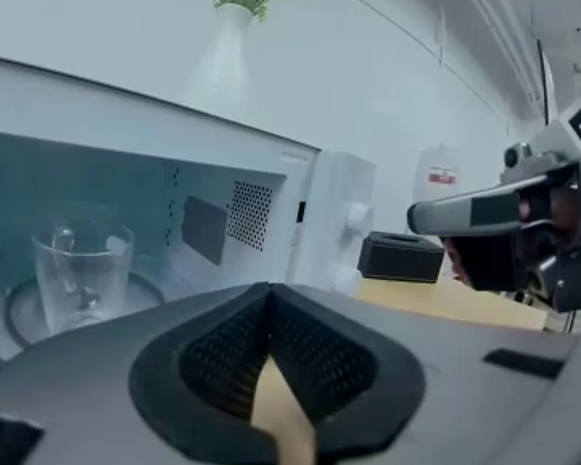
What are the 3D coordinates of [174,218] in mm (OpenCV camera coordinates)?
(-187, -17, 371)

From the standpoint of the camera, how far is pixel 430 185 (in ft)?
5.449

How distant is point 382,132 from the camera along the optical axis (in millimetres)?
1422

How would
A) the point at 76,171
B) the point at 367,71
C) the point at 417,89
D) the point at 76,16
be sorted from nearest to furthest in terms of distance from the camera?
1. the point at 76,171
2. the point at 76,16
3. the point at 367,71
4. the point at 417,89

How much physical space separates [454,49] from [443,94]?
26.35 inches

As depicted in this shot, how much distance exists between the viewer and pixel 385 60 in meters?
1.304

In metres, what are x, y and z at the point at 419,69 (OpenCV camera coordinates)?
(1.056, -1.201, 1.512)

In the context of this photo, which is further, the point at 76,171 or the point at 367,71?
the point at 367,71

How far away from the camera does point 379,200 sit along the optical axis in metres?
1.546

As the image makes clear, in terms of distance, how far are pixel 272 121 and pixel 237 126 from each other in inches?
38.43

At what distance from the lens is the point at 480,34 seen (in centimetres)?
209.4

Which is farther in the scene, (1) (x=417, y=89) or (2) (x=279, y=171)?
(1) (x=417, y=89)

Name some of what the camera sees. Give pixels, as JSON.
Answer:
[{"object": "clear glass cup", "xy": [81, 266]}]

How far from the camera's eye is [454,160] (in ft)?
5.185

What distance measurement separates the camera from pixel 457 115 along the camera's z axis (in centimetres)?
195.6

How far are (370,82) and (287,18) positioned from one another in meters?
0.660

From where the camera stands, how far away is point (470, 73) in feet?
6.648

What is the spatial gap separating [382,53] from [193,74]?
5.177ft
